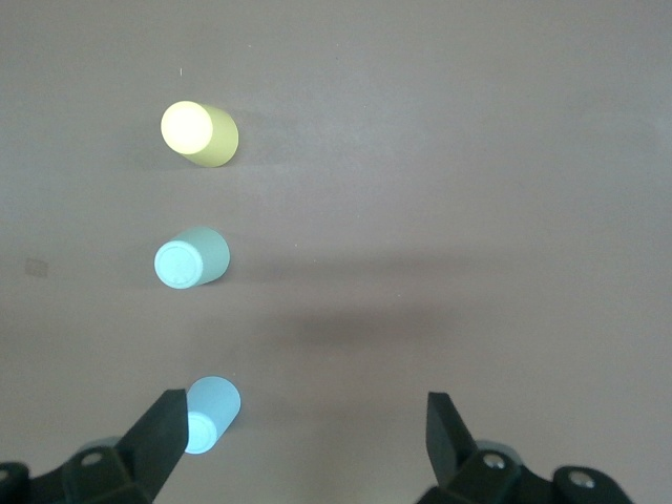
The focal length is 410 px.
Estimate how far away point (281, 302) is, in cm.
55.5
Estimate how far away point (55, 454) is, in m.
0.590
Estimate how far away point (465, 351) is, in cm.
56.6
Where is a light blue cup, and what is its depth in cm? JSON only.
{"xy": [194, 257], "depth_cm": 45.9}
